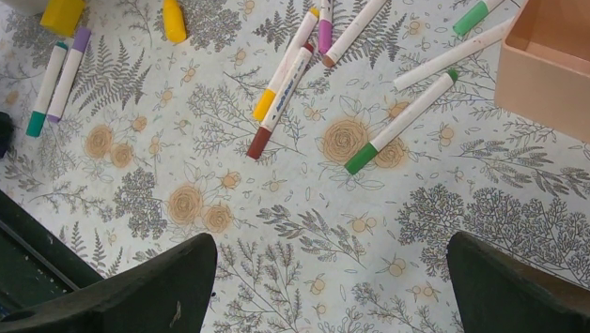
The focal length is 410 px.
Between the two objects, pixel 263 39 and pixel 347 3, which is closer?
pixel 347 3

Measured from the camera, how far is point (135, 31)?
1.669ft

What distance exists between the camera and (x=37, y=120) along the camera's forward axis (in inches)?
20.55

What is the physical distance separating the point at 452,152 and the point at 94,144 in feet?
1.280

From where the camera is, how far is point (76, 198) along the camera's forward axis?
47.3cm

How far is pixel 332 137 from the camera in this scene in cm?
37.2

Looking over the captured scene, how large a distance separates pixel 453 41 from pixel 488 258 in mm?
293

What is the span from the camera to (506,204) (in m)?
0.298

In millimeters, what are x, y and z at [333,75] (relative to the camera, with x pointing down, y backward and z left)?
(-86, -388, -37)

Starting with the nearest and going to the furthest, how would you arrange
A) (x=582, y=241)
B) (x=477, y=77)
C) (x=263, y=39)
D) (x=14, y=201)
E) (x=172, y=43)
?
(x=582, y=241)
(x=477, y=77)
(x=263, y=39)
(x=172, y=43)
(x=14, y=201)

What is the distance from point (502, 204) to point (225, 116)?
0.272 meters

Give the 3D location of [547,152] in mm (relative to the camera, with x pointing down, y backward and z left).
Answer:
(-11, -296, -195)

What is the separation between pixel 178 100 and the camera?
17.87 inches

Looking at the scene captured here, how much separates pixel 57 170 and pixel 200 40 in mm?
225

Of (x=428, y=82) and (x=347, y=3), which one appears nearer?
(x=428, y=82)

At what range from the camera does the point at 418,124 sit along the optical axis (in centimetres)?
34.3

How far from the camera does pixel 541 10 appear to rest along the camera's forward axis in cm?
28.3

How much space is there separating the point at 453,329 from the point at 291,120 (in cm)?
23.0

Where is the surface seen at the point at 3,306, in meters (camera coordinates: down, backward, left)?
(0.155, -0.467, 0.320)

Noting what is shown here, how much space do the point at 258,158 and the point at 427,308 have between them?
7.99 inches

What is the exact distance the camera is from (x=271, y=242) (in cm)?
36.6

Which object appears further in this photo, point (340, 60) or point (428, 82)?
point (340, 60)

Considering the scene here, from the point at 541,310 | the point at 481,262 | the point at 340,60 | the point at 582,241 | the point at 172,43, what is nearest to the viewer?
the point at 541,310
